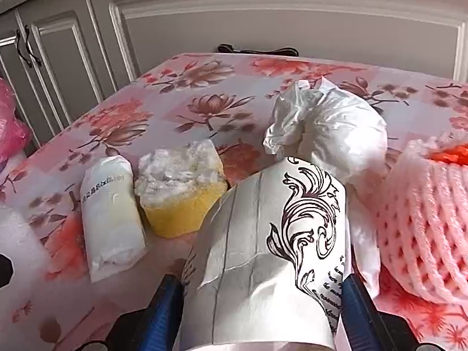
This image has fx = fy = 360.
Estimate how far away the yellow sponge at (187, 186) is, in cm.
21.3
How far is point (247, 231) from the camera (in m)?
0.107
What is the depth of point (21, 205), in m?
0.272
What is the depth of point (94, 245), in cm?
19.5
